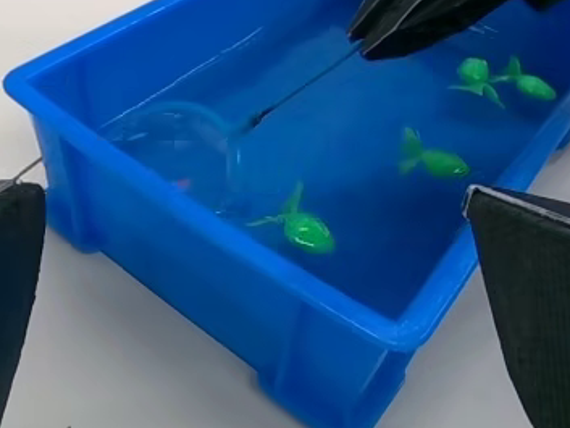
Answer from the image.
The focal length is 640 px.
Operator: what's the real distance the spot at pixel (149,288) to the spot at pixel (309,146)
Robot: 11.6 centimeters.
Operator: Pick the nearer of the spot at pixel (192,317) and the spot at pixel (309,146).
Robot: The spot at pixel (192,317).
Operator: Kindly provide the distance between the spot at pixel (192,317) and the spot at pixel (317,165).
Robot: 10.7 centimeters.
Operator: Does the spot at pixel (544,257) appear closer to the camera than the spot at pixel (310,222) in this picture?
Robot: Yes.
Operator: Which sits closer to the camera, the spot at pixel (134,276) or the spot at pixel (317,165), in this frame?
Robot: The spot at pixel (134,276).
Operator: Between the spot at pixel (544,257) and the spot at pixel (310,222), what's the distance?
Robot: 20.3 centimeters.
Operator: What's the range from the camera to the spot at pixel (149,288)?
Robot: 26.3 centimeters.
